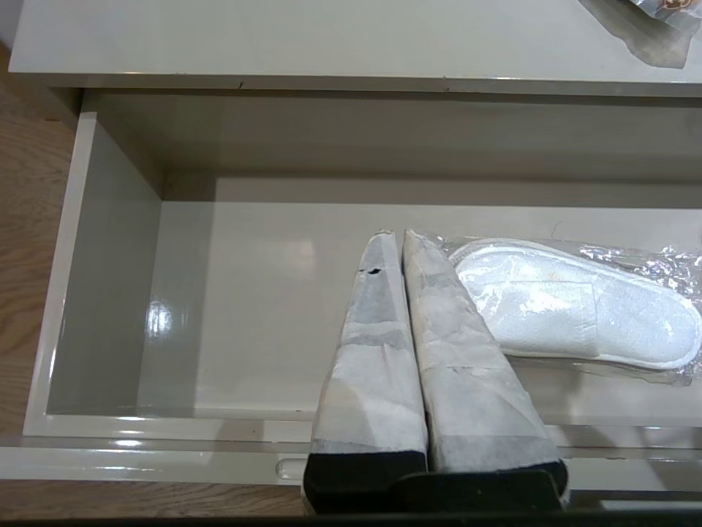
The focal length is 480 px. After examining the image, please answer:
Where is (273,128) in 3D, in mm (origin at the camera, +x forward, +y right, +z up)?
(463, -74, 130)

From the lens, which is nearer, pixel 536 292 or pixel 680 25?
pixel 680 25

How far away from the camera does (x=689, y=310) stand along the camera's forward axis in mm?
492

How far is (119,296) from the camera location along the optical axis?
1.530ft

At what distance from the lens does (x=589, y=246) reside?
54.2 centimetres

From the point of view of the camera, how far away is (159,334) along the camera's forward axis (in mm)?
522

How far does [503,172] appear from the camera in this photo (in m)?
0.551

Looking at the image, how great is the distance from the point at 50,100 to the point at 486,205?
1.464 ft

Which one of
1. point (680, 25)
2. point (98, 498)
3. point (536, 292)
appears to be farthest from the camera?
point (98, 498)

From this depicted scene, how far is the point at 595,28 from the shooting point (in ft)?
1.230

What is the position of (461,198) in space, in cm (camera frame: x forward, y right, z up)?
(56.5, 13.2, 7.7)

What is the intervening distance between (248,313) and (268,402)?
99 millimetres

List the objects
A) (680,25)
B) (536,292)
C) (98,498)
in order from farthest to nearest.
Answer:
(98,498) → (536,292) → (680,25)

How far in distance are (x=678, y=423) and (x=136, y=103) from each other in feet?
2.041

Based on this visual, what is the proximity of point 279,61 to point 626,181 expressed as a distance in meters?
0.437

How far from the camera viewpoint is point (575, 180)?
565 millimetres

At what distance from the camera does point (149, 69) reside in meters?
0.364

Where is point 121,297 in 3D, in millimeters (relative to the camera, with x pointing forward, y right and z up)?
(470, -225, -34)

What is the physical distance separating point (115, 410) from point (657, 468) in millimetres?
467

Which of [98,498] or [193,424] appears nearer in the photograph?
[193,424]

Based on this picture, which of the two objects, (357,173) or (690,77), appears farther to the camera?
(357,173)

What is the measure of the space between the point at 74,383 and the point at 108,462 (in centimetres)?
11.4

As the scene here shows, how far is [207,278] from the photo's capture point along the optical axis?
54.0cm
